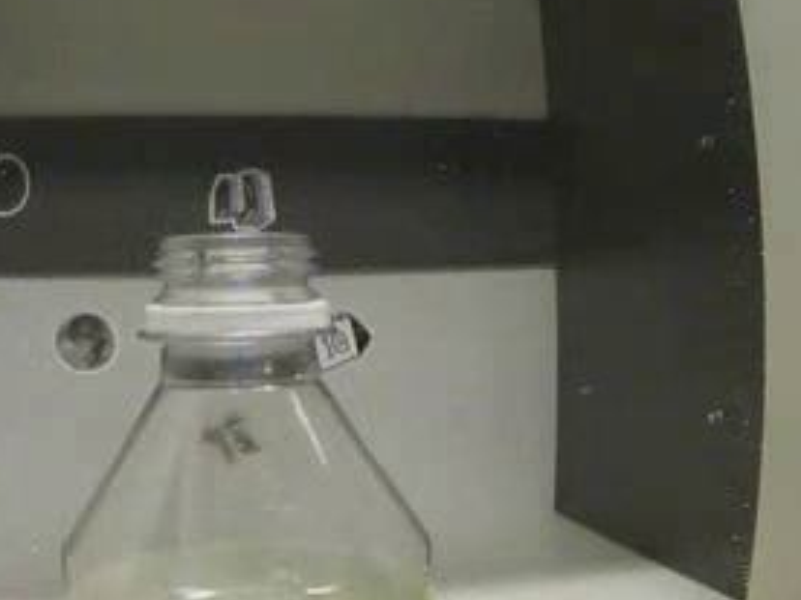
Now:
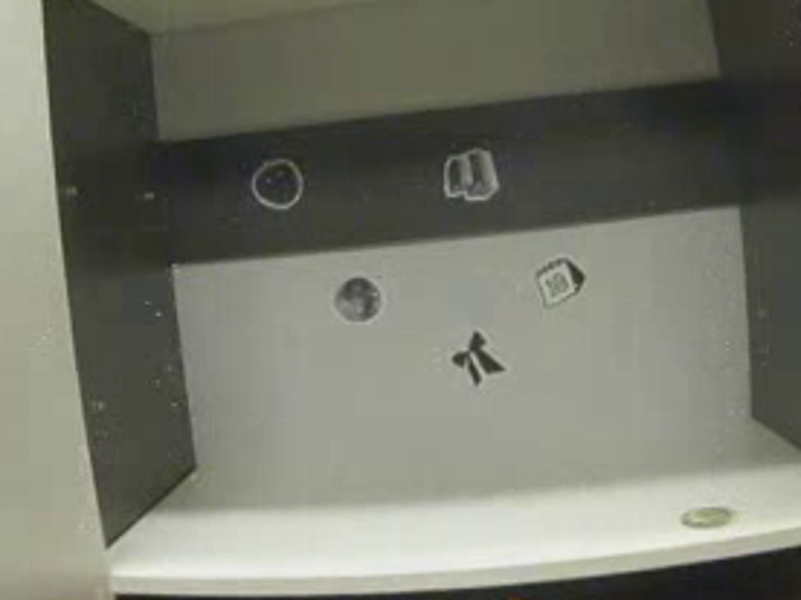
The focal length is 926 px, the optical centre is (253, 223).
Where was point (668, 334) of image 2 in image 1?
[462, 412]
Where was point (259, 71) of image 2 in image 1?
out of view
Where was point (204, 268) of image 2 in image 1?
out of view
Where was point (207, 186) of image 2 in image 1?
out of view
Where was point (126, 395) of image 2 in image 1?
out of view
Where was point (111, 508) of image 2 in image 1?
out of view
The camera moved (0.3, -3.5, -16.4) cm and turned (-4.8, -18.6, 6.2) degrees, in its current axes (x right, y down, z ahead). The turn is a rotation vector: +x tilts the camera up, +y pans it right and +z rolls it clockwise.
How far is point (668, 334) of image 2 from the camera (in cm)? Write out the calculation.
In image 1: (462, 412)
Lens distortion: too large to triangulate
Estimated depth ≈ 71.7 cm
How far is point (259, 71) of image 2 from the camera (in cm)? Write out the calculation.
In image 1: out of view, so can't triangulate
Estimated depth ≈ 76.9 cm
